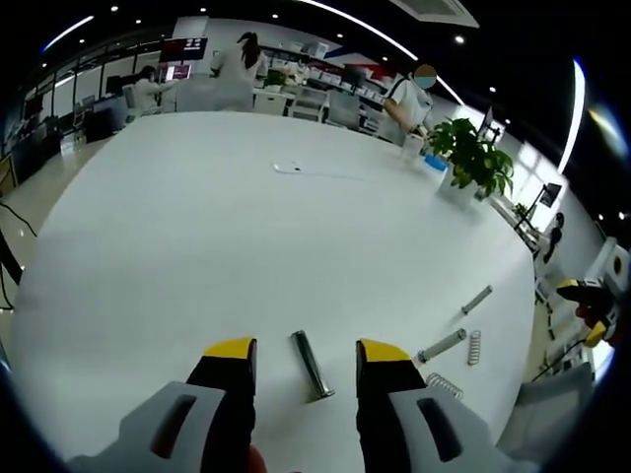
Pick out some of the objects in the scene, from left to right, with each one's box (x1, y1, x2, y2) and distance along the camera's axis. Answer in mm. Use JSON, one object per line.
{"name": "green potted plant", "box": [264, 70, 287, 92], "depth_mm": 2514}
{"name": "gray office chair", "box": [288, 87, 328, 123], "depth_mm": 2373}
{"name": "gray office chair", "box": [326, 91, 360, 130], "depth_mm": 1886}
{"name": "computer monitor", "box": [341, 64, 366, 92], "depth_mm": 2960}
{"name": "white cup", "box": [401, 134, 425, 164], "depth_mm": 770}
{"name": "metal spring", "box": [426, 372, 463, 400], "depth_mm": 156}
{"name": "green potted plant", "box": [429, 118, 513, 203], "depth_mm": 517}
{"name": "metal spring", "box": [467, 330, 481, 366], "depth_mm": 207}

